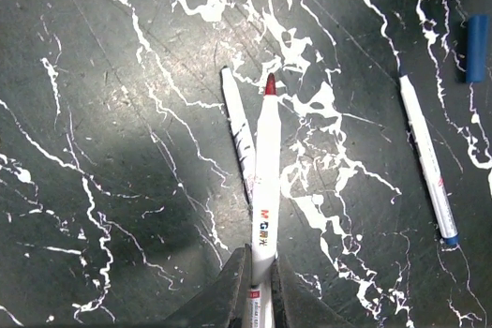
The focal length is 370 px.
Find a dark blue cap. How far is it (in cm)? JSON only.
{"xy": [477, 22], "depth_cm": 24.0}
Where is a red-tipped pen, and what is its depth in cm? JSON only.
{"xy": [269, 91], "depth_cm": 12.3}
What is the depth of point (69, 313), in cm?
21.0
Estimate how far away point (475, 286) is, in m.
0.30
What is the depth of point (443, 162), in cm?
26.5
